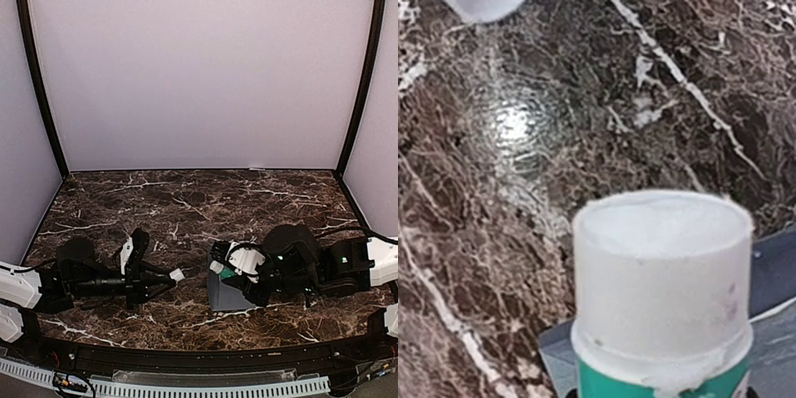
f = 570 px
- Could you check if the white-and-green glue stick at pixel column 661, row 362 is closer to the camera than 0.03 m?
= No
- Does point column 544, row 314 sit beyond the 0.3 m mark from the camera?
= No
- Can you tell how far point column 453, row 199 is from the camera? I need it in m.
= 0.261
